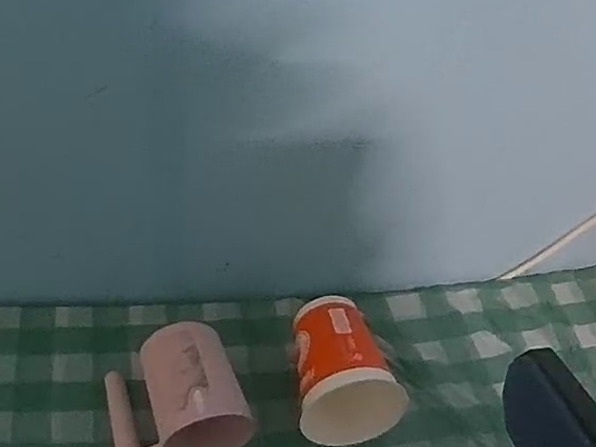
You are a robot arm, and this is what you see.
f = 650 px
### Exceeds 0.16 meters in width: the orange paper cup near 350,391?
no

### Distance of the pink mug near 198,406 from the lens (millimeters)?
Estimated at 446 millimeters.

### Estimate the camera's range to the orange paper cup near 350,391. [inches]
I'd estimate 18.2 inches.

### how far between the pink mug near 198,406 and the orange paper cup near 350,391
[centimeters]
I'd say 11.6 centimeters.

